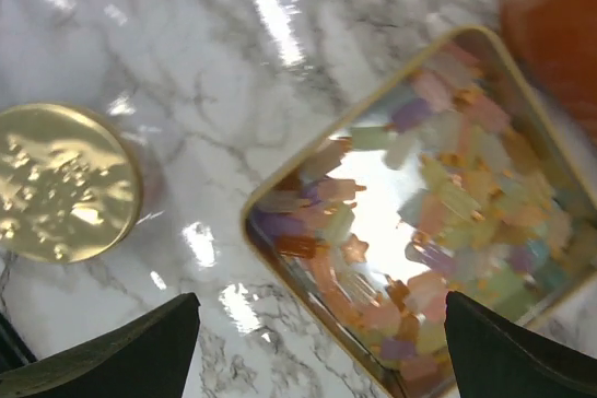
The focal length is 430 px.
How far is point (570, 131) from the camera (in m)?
0.311
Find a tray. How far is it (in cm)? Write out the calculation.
Position in the image: (442, 187)
Endpoints: (319, 319), (550, 128)
Size in the image = √((550 - 319)² + (319 - 128)²) = 300 px
True size ≈ 19.3 cm
Depth = focal length × true size / size in the image = 430 × 19.3 / 300 = 27.7 cm
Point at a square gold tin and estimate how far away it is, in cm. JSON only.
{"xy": [590, 249], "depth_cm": 29.6}
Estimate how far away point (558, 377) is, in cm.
7.6
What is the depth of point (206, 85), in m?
0.276
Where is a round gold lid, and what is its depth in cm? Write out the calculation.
Position in the image: (63, 187)
Endpoints: (63, 106), (63, 261)
Size in the image = 261 - 106 = 155 px
True size ≈ 8.1 cm
Depth = focal length × true size / size in the image = 430 × 8.1 / 155 = 22.5 cm
